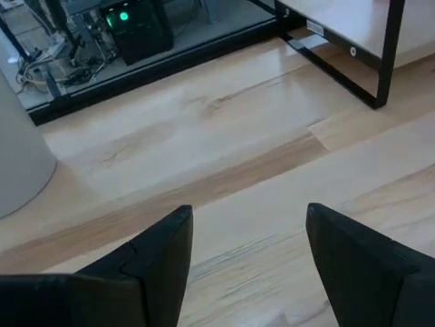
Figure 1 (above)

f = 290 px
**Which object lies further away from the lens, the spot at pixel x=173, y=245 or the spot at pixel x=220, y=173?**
the spot at pixel x=220, y=173

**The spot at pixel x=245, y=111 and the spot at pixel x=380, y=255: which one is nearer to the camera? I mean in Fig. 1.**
the spot at pixel x=380, y=255

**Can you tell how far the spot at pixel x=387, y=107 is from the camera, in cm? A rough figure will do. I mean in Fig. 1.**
~25cm

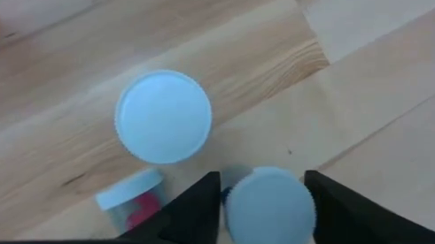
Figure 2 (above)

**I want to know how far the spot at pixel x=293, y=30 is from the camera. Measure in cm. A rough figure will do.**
~15cm

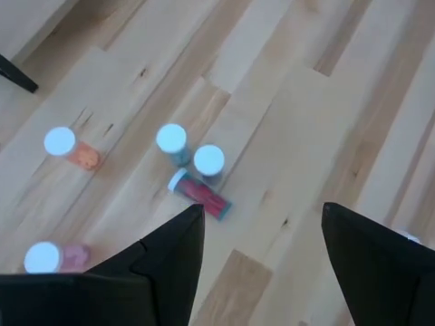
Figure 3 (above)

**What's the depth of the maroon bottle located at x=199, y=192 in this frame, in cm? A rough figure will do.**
~30cm

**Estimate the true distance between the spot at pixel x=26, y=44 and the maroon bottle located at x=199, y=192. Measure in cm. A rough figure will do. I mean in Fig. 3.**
~23cm

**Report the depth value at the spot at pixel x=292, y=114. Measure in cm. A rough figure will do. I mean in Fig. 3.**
~33cm

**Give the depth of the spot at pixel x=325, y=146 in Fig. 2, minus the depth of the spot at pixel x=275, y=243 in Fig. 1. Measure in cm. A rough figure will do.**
-4cm

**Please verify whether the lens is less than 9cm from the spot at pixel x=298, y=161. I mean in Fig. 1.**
no

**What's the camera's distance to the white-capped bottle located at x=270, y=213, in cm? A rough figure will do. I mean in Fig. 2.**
~8cm

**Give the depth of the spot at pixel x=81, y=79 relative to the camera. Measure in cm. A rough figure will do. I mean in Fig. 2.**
~14cm

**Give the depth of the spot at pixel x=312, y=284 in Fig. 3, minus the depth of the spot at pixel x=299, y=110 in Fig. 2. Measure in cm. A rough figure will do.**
14cm

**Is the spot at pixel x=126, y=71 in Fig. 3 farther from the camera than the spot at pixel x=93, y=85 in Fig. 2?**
yes

